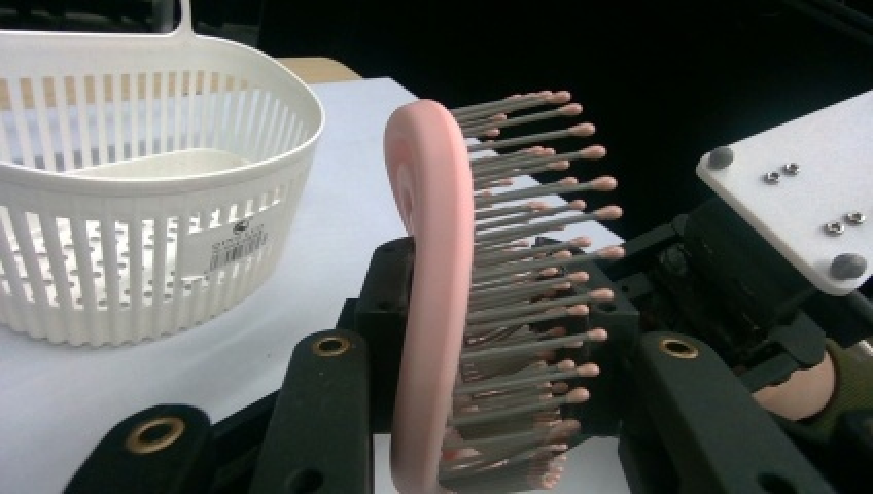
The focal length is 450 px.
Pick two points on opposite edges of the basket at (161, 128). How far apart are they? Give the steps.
True size ≈ 15.0 cm
Edge pixels: (161, 36), (161, 334)
Size in the image = 334 - 36 = 298 px
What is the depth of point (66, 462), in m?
0.17
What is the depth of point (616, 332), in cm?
8.0
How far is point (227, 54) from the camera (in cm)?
25.0
